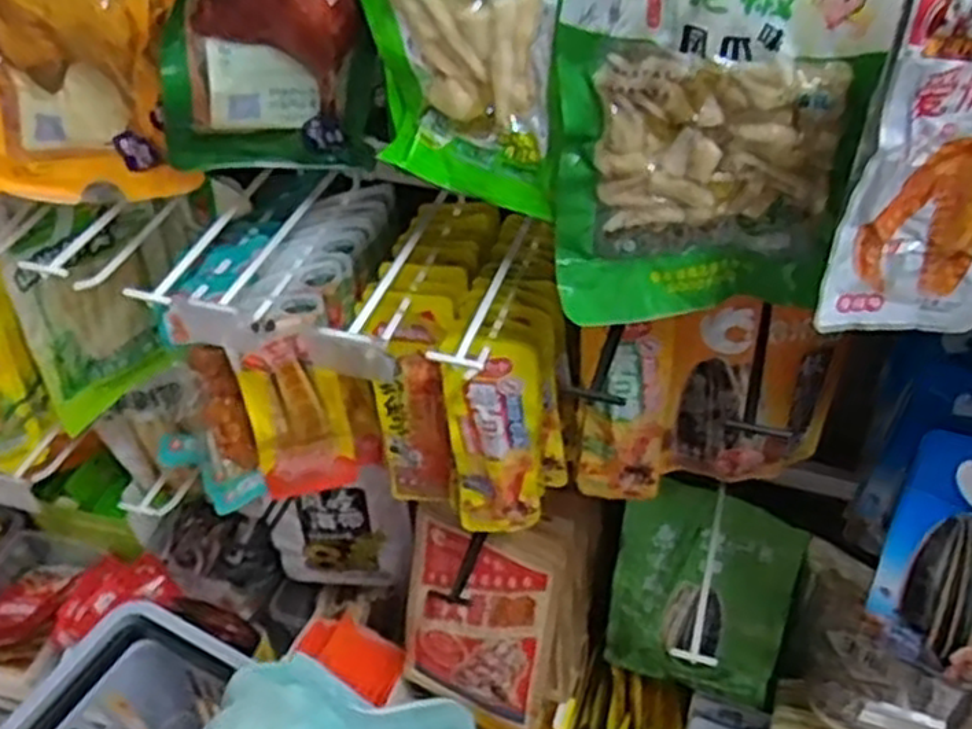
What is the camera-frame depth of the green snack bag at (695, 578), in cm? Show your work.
Edge pixels: (723, 489), (676, 683)
Actual size across the line of sight ≈ 20.5 cm
Size in pixels = √((723 − 676)² + (683 − 489)²) = 200 px
Focal length ≈ 930 px
Distance = focal length × actual size / size in pixels = 930 × 20.5 / 200 = 95.3 cm
